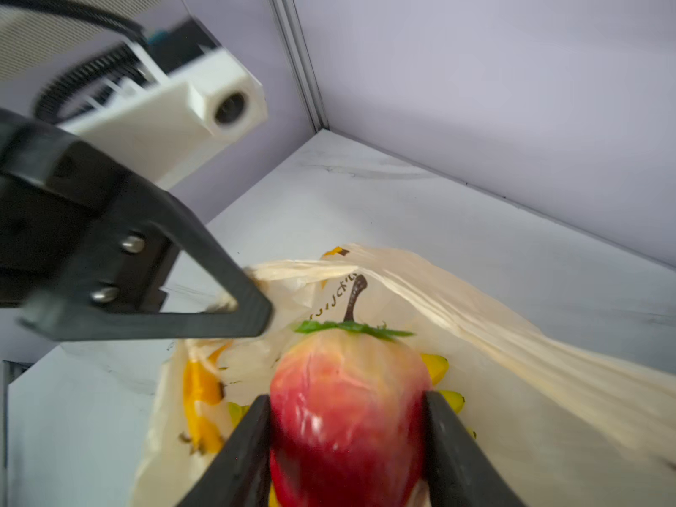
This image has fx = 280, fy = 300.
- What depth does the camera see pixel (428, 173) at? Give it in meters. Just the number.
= 0.484
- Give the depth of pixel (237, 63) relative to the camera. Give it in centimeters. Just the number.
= 13.8
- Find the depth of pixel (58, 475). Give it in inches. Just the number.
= 14.4
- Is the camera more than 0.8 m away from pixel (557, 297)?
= Nope.
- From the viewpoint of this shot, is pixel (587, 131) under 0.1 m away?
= Nope.
